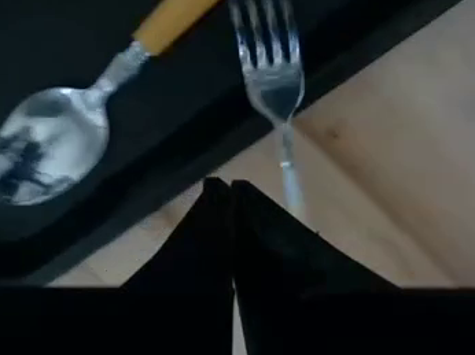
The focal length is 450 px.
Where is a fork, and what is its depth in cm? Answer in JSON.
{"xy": [267, 33], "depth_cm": 18.0}
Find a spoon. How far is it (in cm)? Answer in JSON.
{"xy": [37, 144], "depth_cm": 20.2}
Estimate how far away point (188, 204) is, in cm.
21.4
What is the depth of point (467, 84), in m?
0.183
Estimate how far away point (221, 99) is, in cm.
18.9
